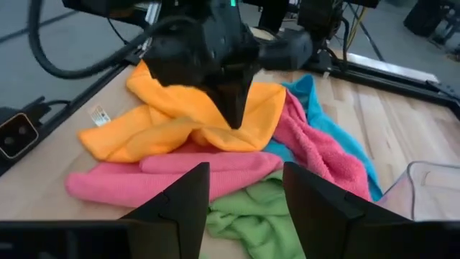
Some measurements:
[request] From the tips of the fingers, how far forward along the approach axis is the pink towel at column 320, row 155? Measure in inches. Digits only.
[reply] 7.2
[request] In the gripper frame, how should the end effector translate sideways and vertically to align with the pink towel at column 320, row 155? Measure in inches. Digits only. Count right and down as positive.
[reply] (4.4, 3.3)
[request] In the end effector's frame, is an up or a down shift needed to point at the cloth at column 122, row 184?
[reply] down
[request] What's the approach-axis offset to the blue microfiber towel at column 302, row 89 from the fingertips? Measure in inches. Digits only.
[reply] 13.6
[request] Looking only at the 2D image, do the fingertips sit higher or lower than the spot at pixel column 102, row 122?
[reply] Lower
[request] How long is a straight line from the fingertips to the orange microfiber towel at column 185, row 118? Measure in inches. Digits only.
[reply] 7.6
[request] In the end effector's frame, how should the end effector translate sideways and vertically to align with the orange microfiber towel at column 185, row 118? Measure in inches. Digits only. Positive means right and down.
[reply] (-2.5, 1.2)
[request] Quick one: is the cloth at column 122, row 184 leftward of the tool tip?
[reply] Yes
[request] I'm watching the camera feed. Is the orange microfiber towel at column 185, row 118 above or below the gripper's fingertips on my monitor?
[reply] Above
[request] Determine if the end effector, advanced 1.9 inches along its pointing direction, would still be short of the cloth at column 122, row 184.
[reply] Yes
